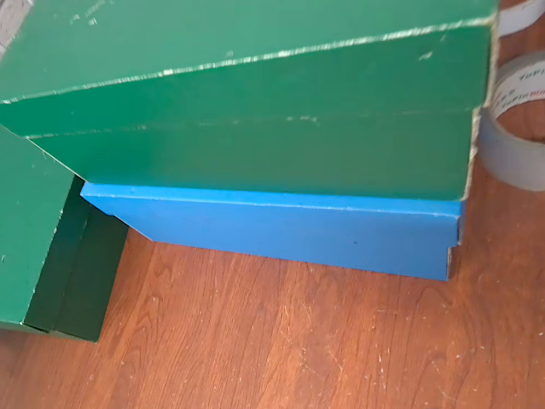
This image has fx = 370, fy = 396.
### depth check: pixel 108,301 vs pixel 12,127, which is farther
pixel 108,301

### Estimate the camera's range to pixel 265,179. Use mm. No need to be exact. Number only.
259

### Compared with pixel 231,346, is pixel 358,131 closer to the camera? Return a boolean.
True

